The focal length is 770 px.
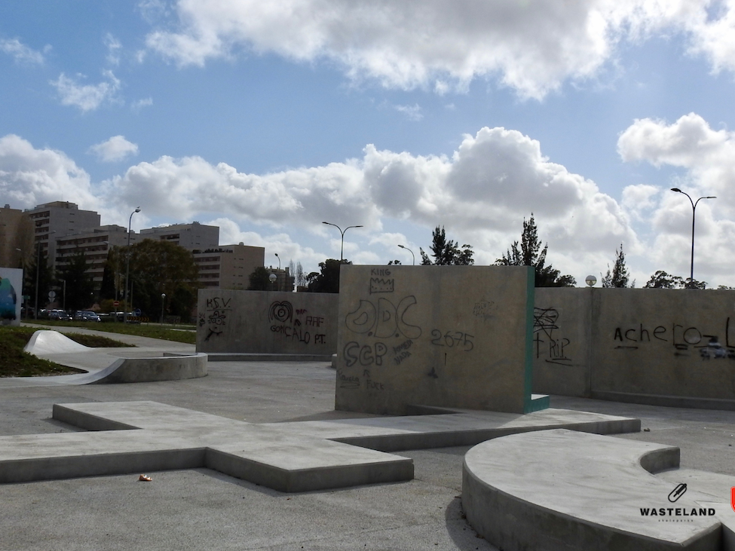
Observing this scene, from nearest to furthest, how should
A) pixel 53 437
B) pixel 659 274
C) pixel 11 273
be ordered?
pixel 53 437 → pixel 11 273 → pixel 659 274

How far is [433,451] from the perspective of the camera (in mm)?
8778

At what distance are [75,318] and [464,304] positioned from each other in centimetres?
7219

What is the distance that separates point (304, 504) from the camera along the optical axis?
591cm

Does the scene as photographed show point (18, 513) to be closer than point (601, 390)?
Yes

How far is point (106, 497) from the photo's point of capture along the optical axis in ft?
19.4

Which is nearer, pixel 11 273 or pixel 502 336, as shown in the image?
pixel 502 336

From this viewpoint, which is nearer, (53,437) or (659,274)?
(53,437)

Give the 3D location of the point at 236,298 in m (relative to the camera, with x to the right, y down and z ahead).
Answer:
(-4.55, 0.81, 26.57)

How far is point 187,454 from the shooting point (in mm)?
7149

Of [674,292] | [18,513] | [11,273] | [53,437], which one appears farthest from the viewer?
[11,273]

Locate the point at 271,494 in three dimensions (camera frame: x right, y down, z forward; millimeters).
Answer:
(-776, 1772, 6206)

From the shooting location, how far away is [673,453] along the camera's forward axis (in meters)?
8.08

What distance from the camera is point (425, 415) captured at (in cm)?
1108

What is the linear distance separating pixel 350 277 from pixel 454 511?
704 cm

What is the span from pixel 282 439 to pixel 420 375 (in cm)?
453

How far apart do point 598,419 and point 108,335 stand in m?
32.5

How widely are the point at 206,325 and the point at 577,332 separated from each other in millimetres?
14136

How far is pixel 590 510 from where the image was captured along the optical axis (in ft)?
15.3

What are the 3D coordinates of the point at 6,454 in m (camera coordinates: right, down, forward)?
(-3.09, 1.53, 6.54)

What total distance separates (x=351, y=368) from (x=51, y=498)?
718cm

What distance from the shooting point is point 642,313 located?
53.5 feet

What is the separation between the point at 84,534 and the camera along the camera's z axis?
16.1 ft
